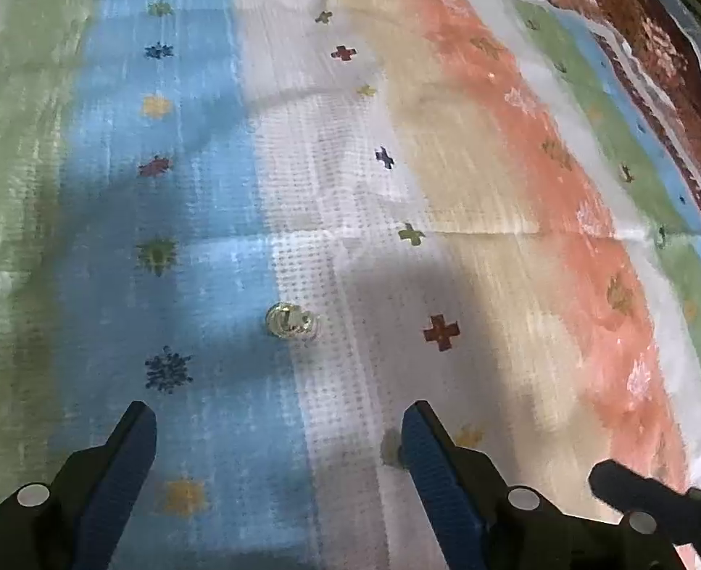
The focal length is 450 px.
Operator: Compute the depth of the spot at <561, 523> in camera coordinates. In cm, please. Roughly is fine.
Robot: 7 centimeters.
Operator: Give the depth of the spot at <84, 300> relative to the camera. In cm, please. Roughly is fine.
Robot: 19 centimeters.
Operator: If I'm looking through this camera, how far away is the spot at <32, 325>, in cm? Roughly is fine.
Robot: 17 centimeters.
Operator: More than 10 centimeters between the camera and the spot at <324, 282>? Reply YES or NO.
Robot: YES.
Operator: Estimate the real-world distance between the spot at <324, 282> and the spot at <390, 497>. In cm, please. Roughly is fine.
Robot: 11 centimeters.
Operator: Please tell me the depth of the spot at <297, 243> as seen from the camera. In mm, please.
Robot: 233 millimeters.
